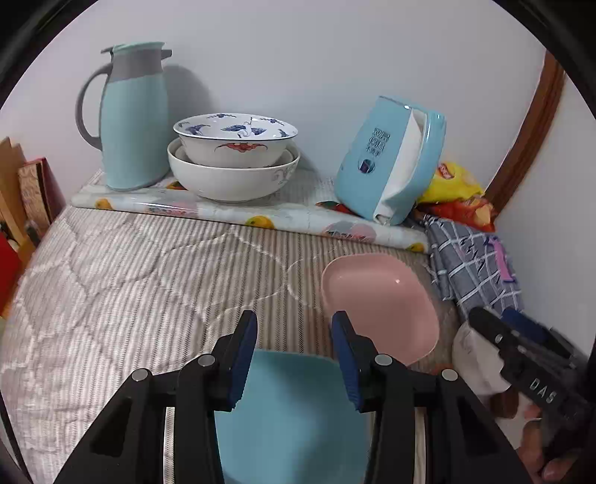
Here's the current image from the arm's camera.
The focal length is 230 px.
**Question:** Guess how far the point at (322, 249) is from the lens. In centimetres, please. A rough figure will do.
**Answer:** 30 centimetres

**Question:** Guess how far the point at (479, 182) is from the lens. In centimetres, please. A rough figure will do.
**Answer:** 46 centimetres

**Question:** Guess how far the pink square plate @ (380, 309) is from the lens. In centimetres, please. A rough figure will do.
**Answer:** 26 centimetres

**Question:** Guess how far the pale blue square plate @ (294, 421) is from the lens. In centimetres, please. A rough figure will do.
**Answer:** 16 centimetres

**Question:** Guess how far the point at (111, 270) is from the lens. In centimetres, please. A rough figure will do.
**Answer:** 21 centimetres

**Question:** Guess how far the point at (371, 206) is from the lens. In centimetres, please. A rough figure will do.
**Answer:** 33 centimetres

